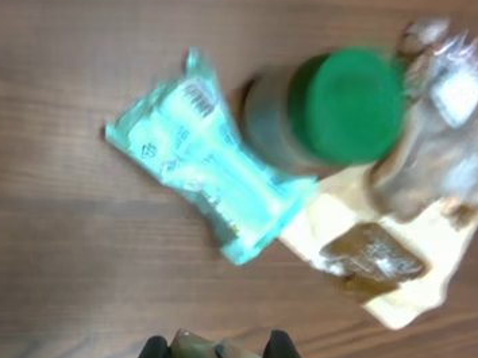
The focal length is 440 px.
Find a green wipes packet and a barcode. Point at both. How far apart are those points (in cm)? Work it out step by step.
Green wipes packet: pixel (176, 133), depth ~ 26.8 cm
Barcode: pixel (196, 93), depth ~ 27.2 cm
Offset in the image plane ~ 2.8 cm
Depth offset = 27.2 - 26.8 = 0.4 cm
Straight-line distance = sqrt(offset in the image plane**2 + depth offset**2) = sqrt(2.8**2 + 0.4**2) = 2.8 cm
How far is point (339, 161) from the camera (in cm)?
24.3
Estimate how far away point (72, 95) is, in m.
0.270
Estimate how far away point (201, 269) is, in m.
0.312
